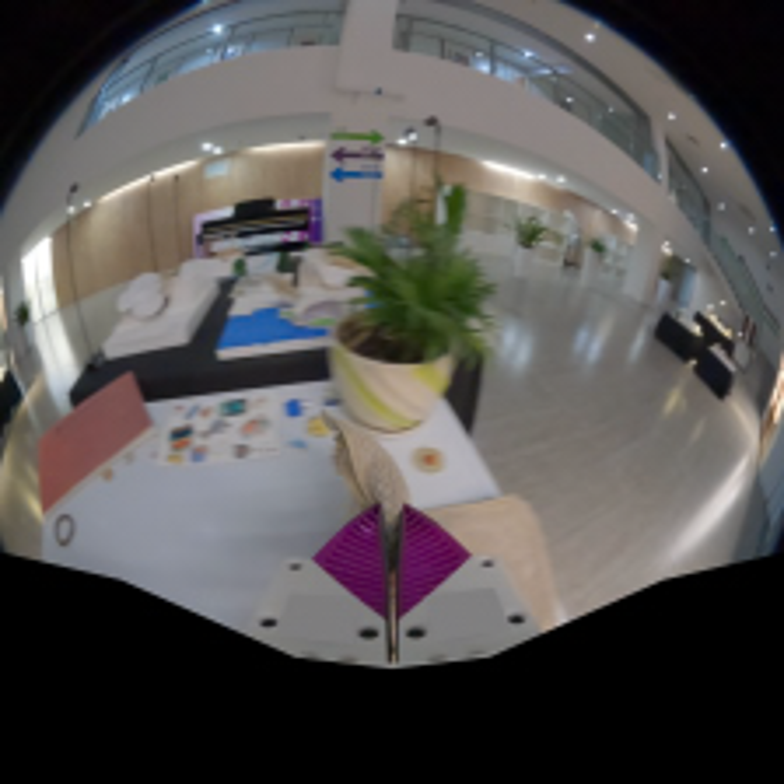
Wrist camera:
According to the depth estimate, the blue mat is 28.1 inches from the camera.
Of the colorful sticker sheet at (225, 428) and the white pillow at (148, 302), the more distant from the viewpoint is the white pillow.
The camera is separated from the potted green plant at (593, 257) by 190.0 inches.
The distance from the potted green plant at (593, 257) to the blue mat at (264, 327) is 259.3 inches.
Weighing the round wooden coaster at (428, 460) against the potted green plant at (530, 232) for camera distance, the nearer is the round wooden coaster.
